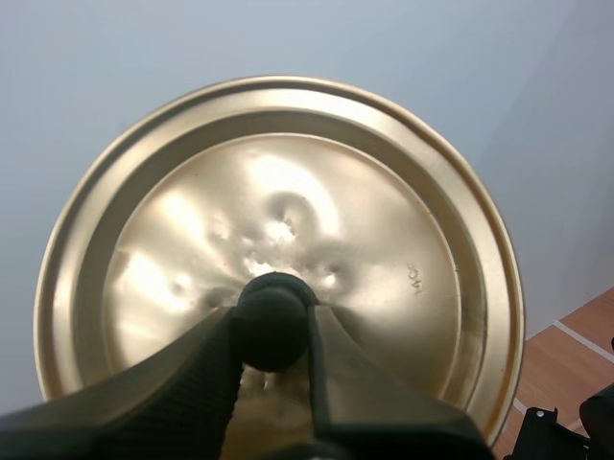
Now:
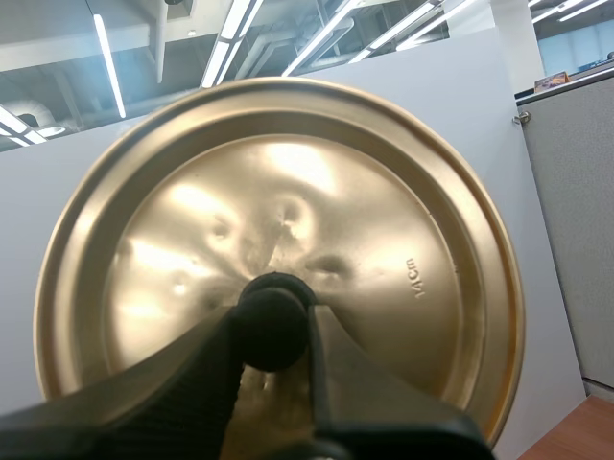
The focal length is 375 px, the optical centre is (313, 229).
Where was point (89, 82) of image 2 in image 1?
out of view
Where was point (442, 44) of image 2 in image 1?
out of view
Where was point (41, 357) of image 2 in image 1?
moved
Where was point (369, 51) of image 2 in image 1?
out of view
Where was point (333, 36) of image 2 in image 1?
out of view
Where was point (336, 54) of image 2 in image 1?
out of view
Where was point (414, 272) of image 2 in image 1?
moved
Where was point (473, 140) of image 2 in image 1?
out of view
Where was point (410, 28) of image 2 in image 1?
out of view
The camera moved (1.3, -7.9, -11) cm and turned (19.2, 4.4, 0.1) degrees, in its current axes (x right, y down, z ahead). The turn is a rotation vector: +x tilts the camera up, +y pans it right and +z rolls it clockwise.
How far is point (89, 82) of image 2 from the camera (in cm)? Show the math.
In image 1: out of view, so can't triangulate
Estimated depth: about 391.1 cm
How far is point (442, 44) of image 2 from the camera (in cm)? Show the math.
In image 1: out of view, so can't triangulate
Estimated depth: about 60.0 cm
